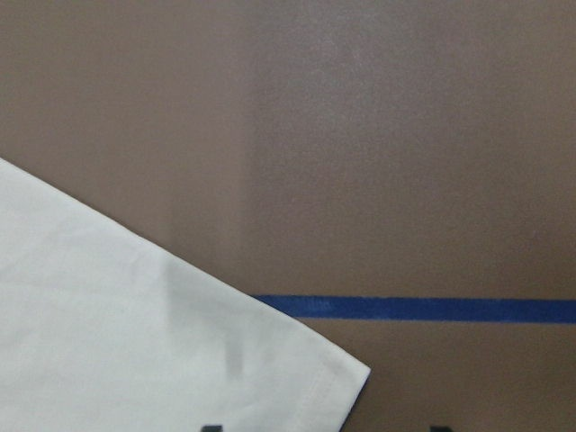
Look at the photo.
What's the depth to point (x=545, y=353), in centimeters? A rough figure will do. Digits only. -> 18
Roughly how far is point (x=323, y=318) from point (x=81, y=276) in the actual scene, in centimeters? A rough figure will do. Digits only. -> 12
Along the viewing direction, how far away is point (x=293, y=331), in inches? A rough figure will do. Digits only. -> 7
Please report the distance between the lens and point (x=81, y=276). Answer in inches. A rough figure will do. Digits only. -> 8
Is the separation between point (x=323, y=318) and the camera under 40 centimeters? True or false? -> True
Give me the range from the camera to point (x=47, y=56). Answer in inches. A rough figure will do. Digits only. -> 8
